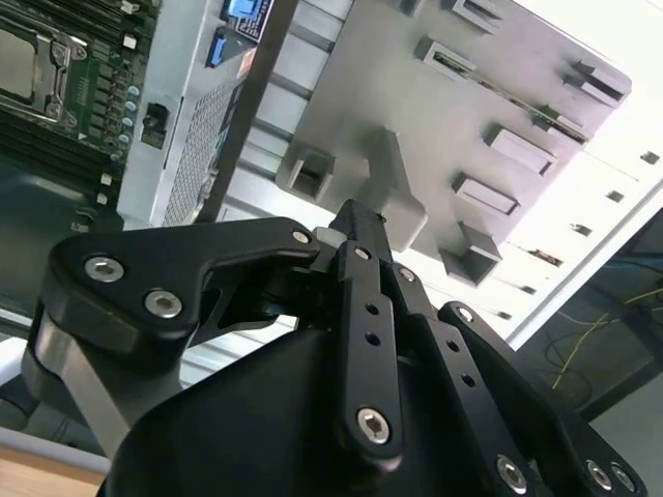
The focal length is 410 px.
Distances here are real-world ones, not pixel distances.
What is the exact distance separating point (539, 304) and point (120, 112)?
0.439m

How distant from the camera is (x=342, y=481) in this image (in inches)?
2.43

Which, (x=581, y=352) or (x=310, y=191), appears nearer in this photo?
(x=310, y=191)

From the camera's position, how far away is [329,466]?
6.3 cm

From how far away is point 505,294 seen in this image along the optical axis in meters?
0.428

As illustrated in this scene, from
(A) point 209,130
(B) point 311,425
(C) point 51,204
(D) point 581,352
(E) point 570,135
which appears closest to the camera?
(B) point 311,425

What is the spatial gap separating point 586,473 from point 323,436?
0.054 metres

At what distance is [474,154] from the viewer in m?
0.342

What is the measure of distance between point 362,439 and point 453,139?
0.313 meters

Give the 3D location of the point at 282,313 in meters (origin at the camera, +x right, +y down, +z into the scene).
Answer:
(-0.013, 0.019, 0.114)

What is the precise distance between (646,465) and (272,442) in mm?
1976

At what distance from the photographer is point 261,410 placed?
6.8cm

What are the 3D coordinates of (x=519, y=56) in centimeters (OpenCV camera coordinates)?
(14.1, -14.0, 30.2)

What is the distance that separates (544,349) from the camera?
5.080 ft

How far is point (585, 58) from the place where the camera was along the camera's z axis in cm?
30.1

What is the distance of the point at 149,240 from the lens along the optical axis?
0.286 ft

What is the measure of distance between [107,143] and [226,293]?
30.2 centimetres

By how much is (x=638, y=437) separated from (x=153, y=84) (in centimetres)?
200.6

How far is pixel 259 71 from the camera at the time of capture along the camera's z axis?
305 millimetres

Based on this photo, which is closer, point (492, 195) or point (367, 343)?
point (367, 343)

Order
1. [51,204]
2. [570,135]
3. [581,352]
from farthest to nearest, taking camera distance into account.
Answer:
[581,352], [51,204], [570,135]

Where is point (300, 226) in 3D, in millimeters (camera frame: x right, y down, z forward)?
(-9, -6, 123)
